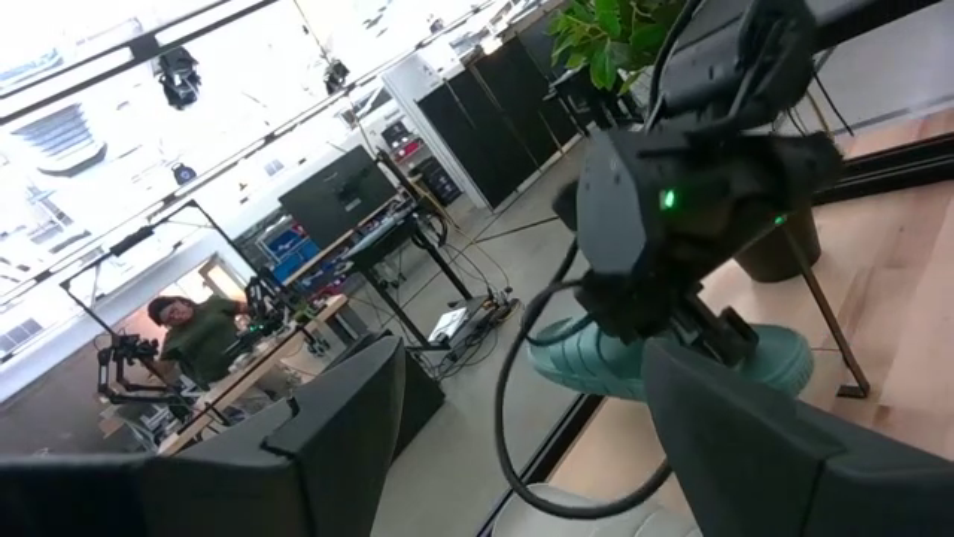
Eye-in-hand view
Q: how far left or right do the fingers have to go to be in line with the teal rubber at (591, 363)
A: 8.4 centimeters right
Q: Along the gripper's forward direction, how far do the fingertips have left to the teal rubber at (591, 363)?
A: about 27.0 centimeters
